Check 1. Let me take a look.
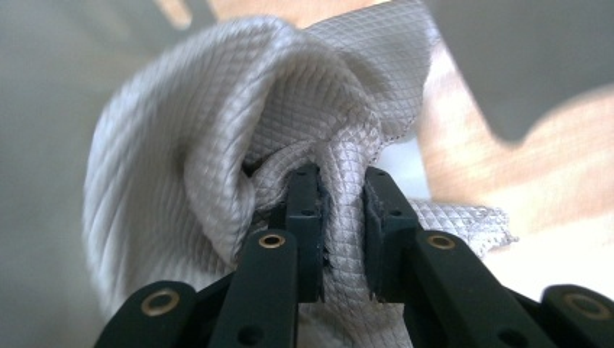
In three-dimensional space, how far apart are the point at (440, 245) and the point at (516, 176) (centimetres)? 6 centimeters
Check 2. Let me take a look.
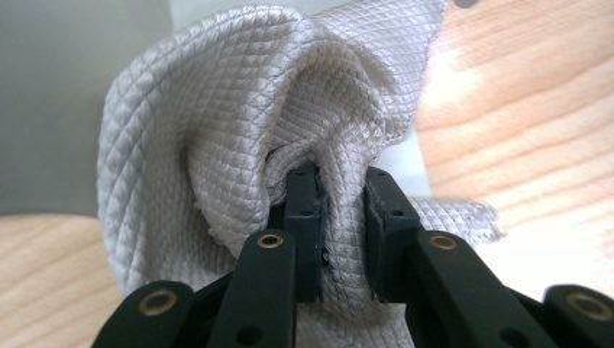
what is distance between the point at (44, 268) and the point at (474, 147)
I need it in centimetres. 17 centimeters
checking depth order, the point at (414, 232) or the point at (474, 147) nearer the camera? the point at (414, 232)
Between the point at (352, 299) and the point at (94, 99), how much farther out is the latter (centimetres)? 4 centimeters
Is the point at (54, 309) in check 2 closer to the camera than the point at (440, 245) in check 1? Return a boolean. false
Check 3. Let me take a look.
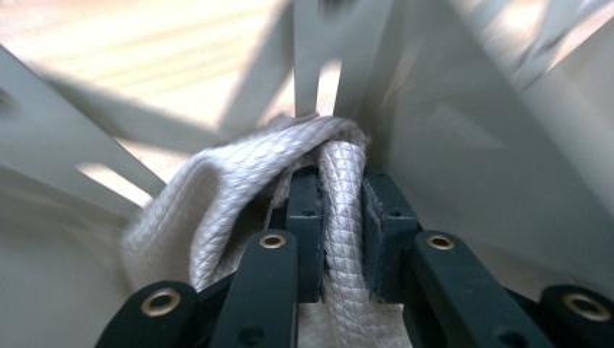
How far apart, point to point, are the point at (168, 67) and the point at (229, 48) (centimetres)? 5 centimeters
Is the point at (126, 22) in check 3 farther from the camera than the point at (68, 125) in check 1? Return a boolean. true
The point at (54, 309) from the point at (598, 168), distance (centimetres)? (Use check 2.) 21 centimeters
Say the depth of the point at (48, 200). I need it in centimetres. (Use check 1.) 12 centimeters
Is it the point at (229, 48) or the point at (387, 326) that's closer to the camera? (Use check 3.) the point at (387, 326)
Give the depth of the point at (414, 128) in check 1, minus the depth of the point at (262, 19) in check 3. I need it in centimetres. -14 centimeters
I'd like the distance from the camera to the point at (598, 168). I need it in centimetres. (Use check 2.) 12 centimeters
